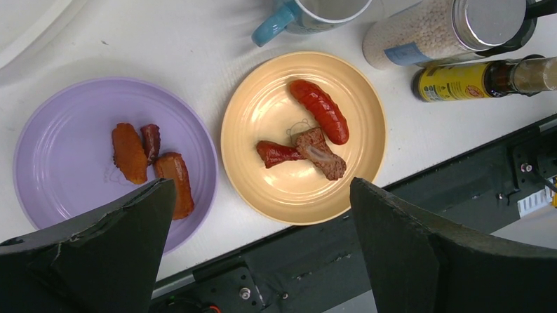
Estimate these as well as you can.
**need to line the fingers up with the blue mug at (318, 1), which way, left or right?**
right

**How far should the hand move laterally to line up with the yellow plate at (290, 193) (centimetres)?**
right: 3.2cm

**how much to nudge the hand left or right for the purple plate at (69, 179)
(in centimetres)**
left: 20.7cm

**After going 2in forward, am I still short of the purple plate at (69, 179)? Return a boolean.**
true

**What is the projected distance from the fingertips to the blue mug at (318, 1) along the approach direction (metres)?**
approximately 0.260m

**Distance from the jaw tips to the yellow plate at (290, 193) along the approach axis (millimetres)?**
approximately 112mm

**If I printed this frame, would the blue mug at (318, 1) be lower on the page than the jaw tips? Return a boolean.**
false

